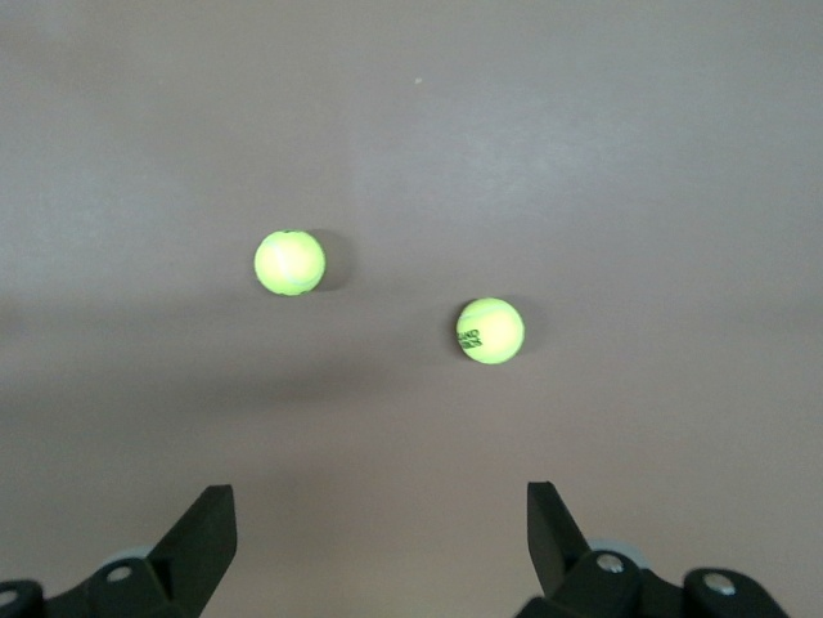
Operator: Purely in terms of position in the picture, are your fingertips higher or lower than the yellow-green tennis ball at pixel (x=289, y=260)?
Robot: lower
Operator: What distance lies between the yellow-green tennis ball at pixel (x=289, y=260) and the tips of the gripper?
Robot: 34.6 cm
